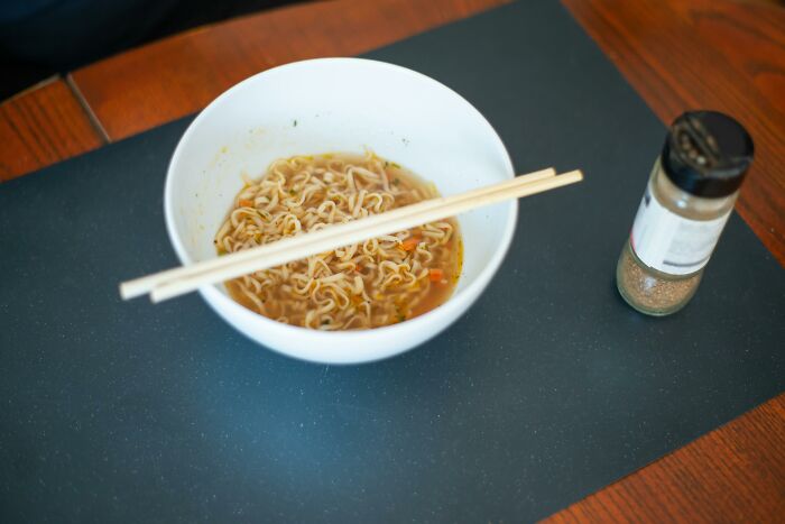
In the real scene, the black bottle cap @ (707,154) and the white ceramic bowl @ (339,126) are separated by 8.7 inches, point to point.
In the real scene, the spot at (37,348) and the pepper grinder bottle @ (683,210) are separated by 13.2 inches, point to point.
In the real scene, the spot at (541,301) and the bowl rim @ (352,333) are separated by 5.6 inches, point to point.
